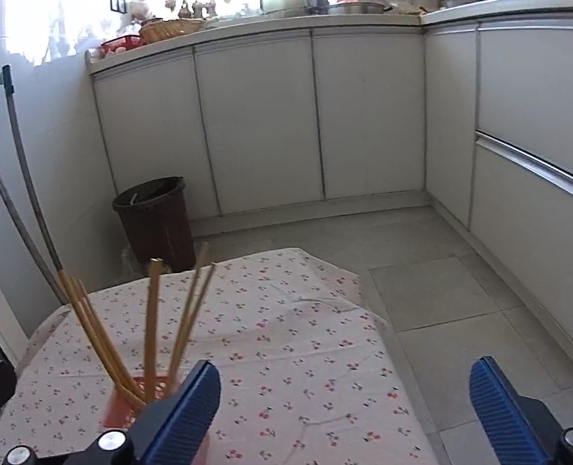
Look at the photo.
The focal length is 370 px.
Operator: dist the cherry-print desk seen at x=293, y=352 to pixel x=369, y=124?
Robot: 101.6 centimeters
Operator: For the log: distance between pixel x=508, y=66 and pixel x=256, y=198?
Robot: 97.5 centimeters
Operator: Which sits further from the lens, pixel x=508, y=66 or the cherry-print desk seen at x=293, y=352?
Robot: pixel x=508, y=66
